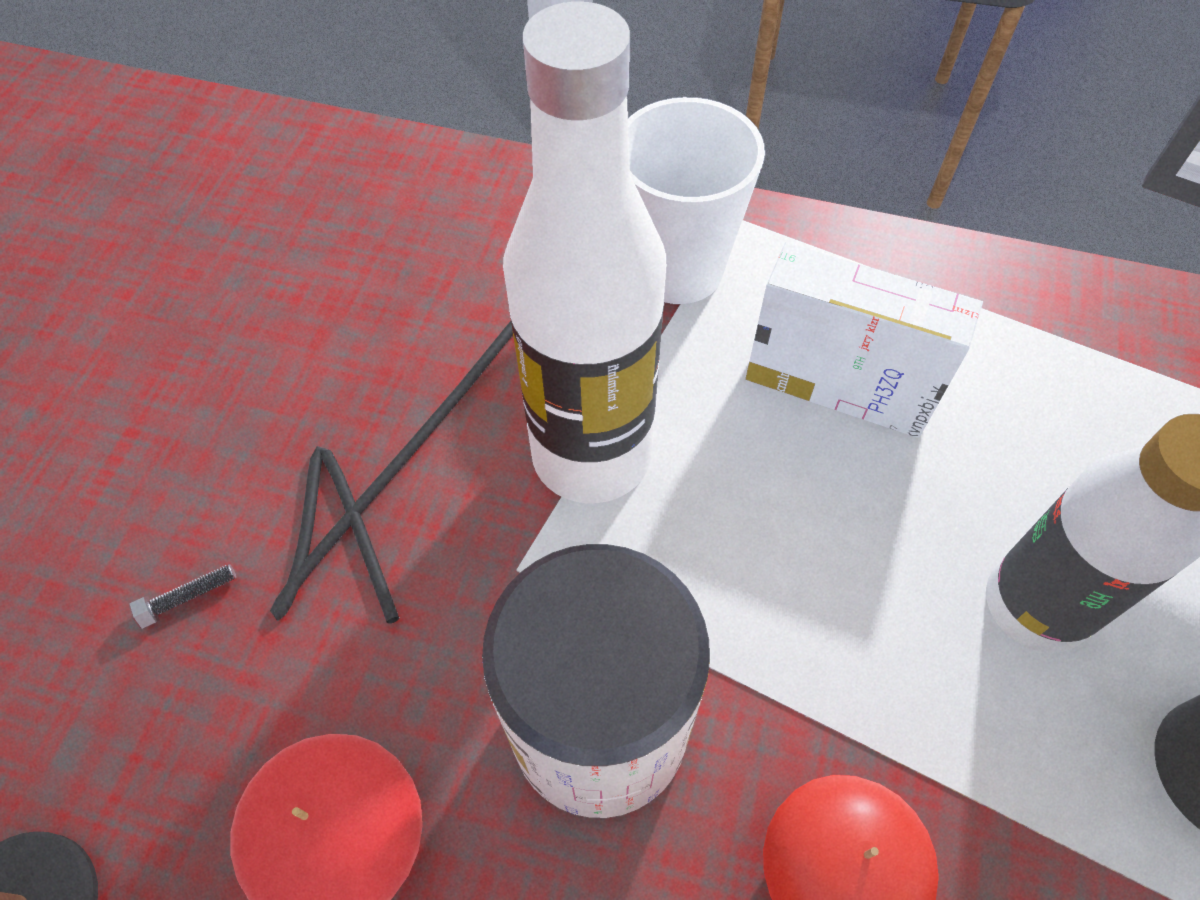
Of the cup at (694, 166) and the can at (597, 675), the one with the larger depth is the cup.
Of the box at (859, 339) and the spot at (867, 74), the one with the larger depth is the spot at (867, 74).
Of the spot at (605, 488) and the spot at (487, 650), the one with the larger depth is the spot at (605, 488).
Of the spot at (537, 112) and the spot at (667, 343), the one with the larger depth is the spot at (667, 343).
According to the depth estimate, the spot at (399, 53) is 207.3 cm from the camera.
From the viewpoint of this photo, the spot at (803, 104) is 197.3 cm away.
